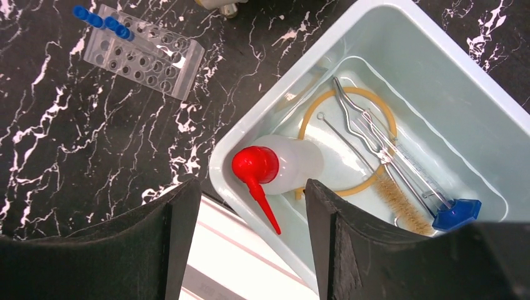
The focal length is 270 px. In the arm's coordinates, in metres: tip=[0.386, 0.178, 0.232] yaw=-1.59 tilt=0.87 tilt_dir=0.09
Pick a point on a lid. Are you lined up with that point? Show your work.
Lid: at (254, 162)
Going straight down, the gripper lands at: (264, 173)
Error right in the picture ~ -0.007 m
Error up in the picture ~ 0.009 m
Picture right, in the arm's axes = (cos(yaw), sin(yaw)) = (cos(-1.59), sin(-1.59)) = (-0.019, -1.000)
Picture up, in the arm's axes = (-sin(yaw), cos(yaw)) = (1.000, -0.019)
Move = error right * picture right + error up * picture up = -0.007 * (-0.019, -1.000) + 0.009 * (1.000, -0.019) = (0.009, 0.007) m
Goal = tip + move = (0.386, 0.178) + (0.009, 0.007) = (0.395, 0.185) m
Distance to move = sqrt(0.009**2 + 0.007**2) = 0.011 m
Lined up (within 0.02 m)? 0.011 < 0.02, so yes
